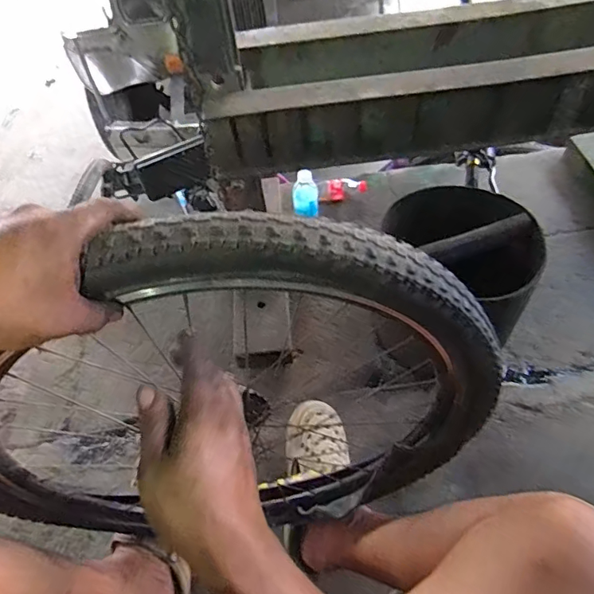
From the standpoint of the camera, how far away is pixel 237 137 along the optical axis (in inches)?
31.57

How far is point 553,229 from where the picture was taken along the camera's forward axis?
4.246 feet

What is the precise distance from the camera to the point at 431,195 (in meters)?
1.031

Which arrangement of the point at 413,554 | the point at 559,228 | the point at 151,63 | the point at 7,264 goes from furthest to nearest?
1. the point at 151,63
2. the point at 559,228
3. the point at 413,554
4. the point at 7,264

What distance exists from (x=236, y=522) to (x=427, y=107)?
73.1 centimetres

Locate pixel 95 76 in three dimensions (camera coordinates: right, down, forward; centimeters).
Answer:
(-92.1, -100.8, 223.0)

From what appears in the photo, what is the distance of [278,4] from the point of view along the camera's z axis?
7.377 ft

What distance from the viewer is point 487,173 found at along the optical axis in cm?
121.4

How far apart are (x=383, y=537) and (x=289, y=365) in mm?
477

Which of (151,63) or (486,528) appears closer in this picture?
(486,528)

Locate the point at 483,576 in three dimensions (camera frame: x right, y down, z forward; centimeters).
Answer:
(18.1, 27.1, 47.2)

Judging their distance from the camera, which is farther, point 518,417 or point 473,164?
point 473,164

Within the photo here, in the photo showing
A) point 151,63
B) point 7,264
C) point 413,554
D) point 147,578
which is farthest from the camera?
point 151,63

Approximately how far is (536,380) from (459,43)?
692 millimetres

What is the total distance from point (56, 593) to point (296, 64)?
905 mm

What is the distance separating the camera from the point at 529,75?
2.450ft

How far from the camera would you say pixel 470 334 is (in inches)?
17.93

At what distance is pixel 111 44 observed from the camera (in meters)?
2.299

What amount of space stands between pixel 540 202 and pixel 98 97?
193.1cm

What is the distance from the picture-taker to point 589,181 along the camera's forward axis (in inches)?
51.98

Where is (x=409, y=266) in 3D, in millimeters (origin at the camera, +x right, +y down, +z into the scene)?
(93, -25, 403)

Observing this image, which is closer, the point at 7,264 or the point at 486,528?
the point at 7,264

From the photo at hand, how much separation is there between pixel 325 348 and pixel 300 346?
58 millimetres
